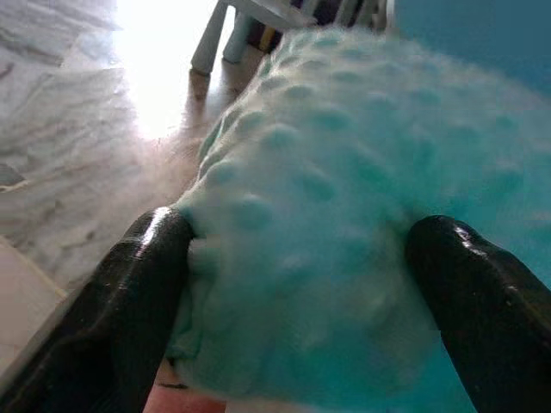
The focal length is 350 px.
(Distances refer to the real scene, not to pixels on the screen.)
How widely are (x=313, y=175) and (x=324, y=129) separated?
18 millimetres

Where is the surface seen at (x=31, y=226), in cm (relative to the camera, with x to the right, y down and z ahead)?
(-40.2, 3.4, 56.7)

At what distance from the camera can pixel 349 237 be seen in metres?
0.088

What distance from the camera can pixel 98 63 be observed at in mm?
1023

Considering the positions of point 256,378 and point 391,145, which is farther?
point 391,145

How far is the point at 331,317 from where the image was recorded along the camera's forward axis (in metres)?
0.080

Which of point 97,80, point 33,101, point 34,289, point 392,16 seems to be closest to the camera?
point 392,16

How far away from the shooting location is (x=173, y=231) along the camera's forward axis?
0.084 metres

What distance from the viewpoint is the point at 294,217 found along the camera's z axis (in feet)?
0.282

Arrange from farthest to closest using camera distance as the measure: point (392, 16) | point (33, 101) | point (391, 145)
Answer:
point (33, 101) > point (392, 16) > point (391, 145)

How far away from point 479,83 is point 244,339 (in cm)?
12.4

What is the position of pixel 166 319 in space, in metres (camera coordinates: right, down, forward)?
(-0.025, 0.025, 0.077)

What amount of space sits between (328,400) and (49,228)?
634 millimetres

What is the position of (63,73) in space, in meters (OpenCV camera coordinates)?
(-0.565, -0.349, 0.914)

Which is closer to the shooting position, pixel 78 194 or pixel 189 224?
pixel 189 224

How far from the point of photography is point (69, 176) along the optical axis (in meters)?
0.673

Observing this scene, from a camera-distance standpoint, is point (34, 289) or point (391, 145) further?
point (34, 289)

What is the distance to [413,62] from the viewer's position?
0.458 ft

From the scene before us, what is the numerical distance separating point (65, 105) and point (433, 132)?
3.054 ft

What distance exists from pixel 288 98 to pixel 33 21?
4.275 feet

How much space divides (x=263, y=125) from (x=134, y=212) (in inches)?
24.76

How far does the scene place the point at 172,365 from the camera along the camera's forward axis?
8.6cm

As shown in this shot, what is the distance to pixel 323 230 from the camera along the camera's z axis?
0.087 m
